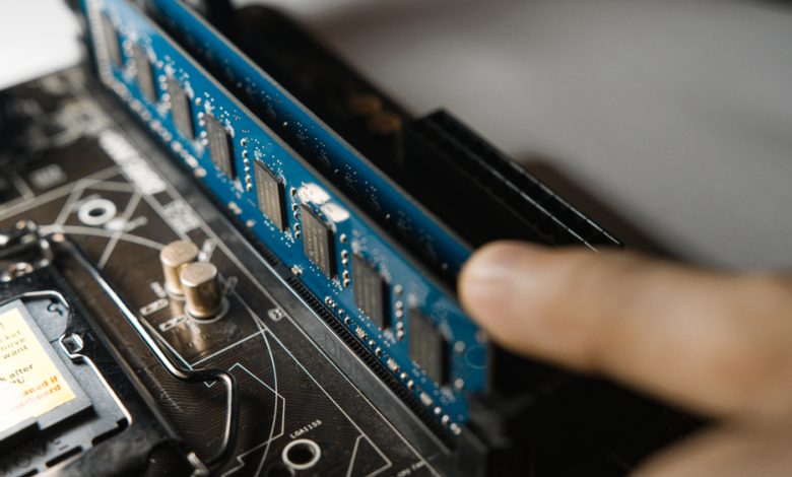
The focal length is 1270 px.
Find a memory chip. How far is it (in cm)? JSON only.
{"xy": [427, 347], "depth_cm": 17.2}
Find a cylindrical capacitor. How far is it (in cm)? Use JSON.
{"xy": [201, 289], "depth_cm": 19.9}
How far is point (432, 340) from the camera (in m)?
0.170
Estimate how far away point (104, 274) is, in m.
0.213
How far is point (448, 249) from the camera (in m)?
0.168
